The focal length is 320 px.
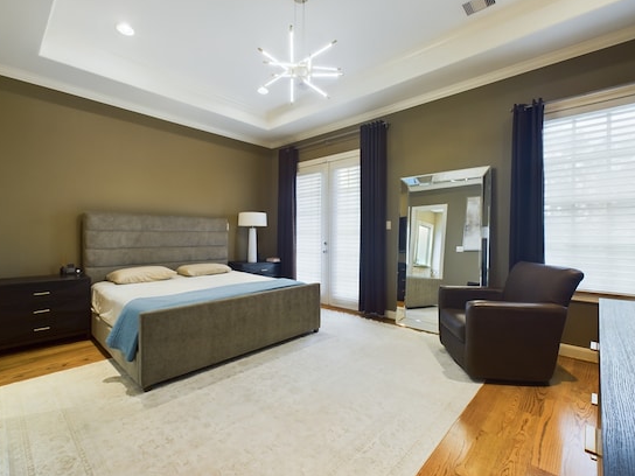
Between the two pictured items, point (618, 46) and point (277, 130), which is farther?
point (277, 130)

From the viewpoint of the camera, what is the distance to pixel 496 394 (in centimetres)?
243

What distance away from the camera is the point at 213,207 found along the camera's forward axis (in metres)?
5.08

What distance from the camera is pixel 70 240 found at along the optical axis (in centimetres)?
364

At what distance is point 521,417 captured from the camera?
216cm

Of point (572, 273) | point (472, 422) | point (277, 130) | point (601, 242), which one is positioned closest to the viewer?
point (472, 422)

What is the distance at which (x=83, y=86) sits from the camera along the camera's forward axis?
11.7 feet

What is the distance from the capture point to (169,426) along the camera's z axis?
1899 mm

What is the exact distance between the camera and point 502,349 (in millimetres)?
2572

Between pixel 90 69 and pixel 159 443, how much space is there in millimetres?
3690

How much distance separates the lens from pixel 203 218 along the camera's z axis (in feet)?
15.6

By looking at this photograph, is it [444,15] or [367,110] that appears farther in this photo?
[367,110]

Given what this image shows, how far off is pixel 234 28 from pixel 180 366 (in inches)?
124

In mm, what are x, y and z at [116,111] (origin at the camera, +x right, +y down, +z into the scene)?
(-2646, -1658, 3976)

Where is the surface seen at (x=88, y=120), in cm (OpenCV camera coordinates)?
(-285, -145, 374)

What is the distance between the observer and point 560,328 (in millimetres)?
2515

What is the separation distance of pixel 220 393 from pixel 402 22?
11.9ft

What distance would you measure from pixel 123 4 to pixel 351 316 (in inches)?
169

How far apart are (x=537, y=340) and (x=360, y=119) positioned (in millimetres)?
3545

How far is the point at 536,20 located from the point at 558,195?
1.62 m

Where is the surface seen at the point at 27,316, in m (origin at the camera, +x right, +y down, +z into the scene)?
(-2.77, 0.75, 2.87)

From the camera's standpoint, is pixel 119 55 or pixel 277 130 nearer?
pixel 119 55

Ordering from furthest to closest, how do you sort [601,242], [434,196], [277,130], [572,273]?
[277,130] > [434,196] > [601,242] > [572,273]
